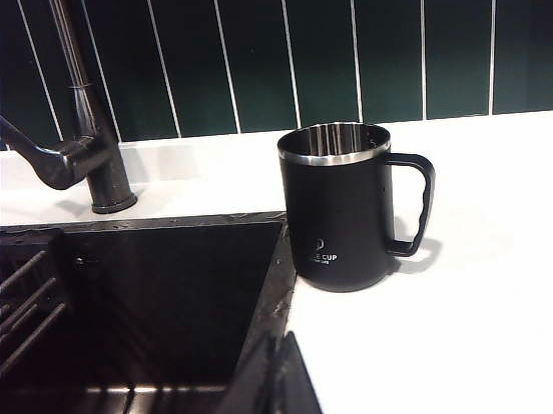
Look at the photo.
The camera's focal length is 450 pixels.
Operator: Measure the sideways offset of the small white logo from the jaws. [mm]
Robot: right: 1 millimeter
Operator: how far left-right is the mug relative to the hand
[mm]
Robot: right: 16 millimeters
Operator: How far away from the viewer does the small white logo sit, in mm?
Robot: 330 millimeters
